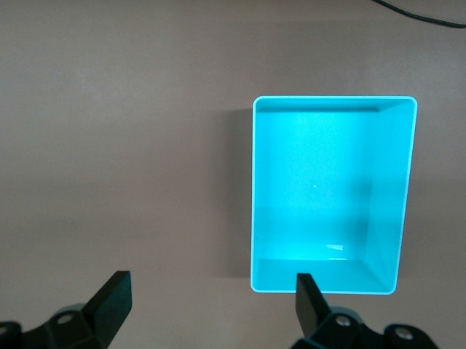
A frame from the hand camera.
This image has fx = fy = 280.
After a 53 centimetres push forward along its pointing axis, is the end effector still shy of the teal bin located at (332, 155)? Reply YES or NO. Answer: NO
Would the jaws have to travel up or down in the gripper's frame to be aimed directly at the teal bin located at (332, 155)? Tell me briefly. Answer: It's up.
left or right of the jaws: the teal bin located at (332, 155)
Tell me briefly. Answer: Right, judging by the image.
